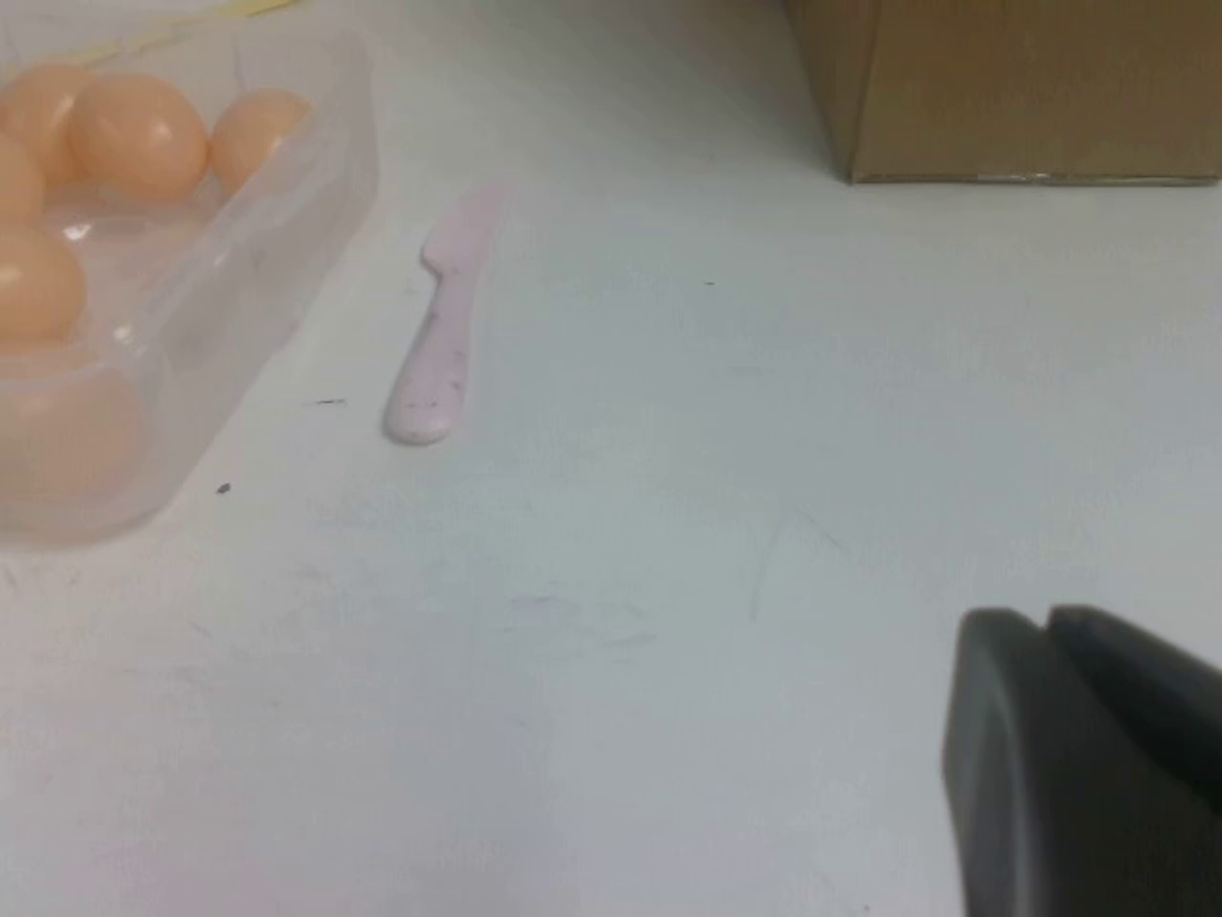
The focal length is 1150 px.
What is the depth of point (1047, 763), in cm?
8.6
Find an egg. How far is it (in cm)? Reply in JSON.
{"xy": [138, 134], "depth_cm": 39.0}
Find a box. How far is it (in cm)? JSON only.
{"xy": [940, 90], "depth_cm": 43.6}
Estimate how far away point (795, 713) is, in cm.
27.0
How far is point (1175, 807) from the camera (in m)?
0.081
